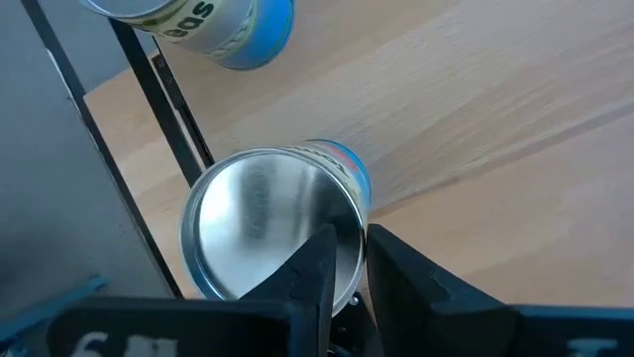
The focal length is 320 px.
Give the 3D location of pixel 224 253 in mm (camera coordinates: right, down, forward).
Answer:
(-36, 27, 122)

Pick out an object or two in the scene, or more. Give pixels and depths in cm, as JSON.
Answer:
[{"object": "blue-labelled can", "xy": [273, 233], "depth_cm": 11.9}]

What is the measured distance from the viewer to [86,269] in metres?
1.470

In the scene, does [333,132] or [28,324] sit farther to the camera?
[28,324]

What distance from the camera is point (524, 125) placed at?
0.181m

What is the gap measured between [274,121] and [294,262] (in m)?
0.145

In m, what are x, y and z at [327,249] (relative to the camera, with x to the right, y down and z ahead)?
(0.002, 0.018, 0.084)

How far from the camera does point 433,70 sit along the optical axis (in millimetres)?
185

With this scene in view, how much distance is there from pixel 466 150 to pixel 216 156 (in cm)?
15.9

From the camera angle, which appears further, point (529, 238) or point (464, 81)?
point (529, 238)

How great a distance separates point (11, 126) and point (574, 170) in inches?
77.25

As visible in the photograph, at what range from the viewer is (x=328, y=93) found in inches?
7.77

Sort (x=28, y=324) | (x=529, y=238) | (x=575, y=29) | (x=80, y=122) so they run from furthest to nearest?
(x=28, y=324) → (x=80, y=122) → (x=529, y=238) → (x=575, y=29)

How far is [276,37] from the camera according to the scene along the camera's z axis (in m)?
0.182

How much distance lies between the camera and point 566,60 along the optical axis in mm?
173

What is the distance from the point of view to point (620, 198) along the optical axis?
0.310m

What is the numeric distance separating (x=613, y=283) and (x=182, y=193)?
475 millimetres

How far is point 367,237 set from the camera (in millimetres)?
103
